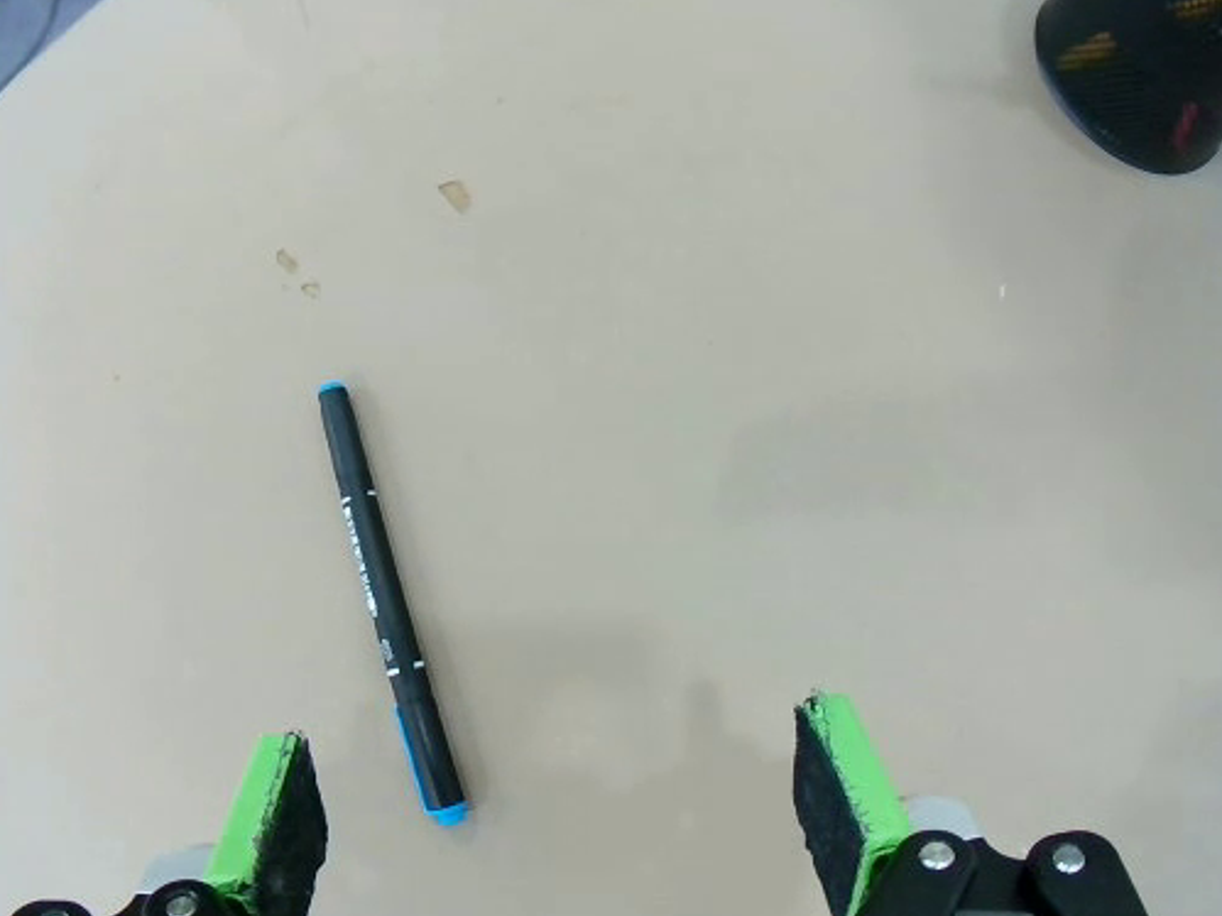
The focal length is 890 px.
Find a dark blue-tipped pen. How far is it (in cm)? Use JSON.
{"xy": [390, 596], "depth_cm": 24.4}
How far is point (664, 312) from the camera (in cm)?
24.9
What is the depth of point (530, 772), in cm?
24.1
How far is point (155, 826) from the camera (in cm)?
25.8
